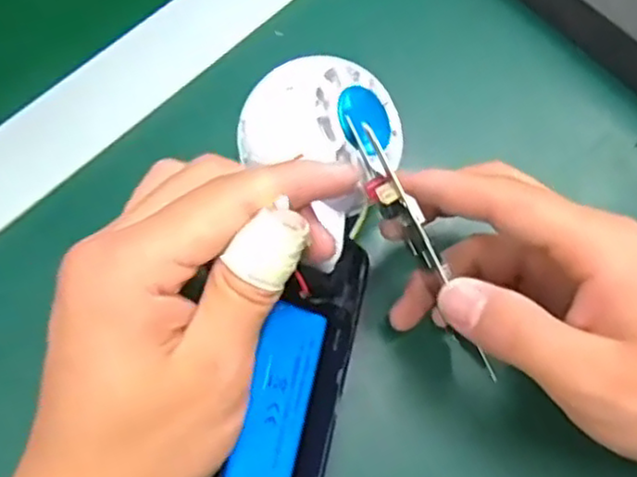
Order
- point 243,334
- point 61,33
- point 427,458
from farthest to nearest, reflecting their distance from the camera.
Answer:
point 61,33
point 427,458
point 243,334

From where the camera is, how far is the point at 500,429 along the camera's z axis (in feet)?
0.93

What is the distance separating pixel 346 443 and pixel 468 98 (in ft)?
0.56

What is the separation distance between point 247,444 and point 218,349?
0.173 feet

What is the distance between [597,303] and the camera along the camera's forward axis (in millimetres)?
225

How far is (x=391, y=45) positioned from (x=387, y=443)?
0.19m

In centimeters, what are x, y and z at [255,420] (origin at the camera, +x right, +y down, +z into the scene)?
(-2.2, 6.3, 24.2)

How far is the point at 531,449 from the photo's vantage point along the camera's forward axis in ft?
0.92

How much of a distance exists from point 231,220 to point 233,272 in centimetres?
1.6

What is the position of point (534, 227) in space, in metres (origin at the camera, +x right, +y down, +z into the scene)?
(0.073, -0.004, 0.233)

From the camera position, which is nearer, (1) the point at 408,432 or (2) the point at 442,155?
(1) the point at 408,432

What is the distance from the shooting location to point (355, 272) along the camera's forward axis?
27.4cm

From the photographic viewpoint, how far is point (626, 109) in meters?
0.33

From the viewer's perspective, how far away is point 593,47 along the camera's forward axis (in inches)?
13.13

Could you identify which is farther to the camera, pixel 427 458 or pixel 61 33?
pixel 61 33

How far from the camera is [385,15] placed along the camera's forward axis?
348 mm

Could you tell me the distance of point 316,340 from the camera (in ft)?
0.86

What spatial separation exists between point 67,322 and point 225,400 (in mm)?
50

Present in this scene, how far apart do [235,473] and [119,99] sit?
18.6 cm

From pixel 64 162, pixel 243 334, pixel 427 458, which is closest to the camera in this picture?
pixel 243 334

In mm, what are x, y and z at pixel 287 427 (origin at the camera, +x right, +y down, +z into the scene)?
(-11, 68, 252)

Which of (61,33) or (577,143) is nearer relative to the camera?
(577,143)

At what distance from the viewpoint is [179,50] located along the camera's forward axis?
1.129ft
